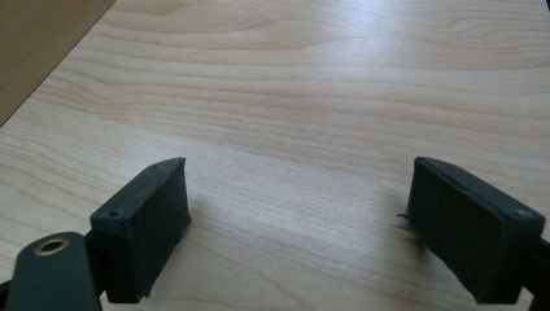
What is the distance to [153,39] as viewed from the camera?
0.149m

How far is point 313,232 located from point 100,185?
0.270 ft

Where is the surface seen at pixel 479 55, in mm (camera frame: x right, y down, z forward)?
(103, -51, 141)

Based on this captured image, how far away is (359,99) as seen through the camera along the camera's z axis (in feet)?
0.420

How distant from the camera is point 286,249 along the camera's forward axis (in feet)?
0.318

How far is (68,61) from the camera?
141 mm

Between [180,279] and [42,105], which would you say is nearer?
[180,279]

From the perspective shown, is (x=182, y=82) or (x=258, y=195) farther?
(x=182, y=82)

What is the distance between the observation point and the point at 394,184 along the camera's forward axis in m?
0.108

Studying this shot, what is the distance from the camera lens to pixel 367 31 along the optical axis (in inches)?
5.90

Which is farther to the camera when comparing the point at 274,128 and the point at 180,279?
the point at 274,128

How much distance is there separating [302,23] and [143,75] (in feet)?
0.287

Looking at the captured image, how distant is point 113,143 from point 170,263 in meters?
0.058

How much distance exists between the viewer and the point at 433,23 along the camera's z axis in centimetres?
15.3

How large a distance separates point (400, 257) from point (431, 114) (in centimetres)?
6.5

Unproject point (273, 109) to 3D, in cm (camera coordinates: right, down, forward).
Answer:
(-0.1, -2.0, 12.6)

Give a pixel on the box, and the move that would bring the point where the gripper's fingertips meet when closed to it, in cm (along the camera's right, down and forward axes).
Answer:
[39,44], offset (-12.0, -5.9, 2.0)

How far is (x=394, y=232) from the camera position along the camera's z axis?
0.099m
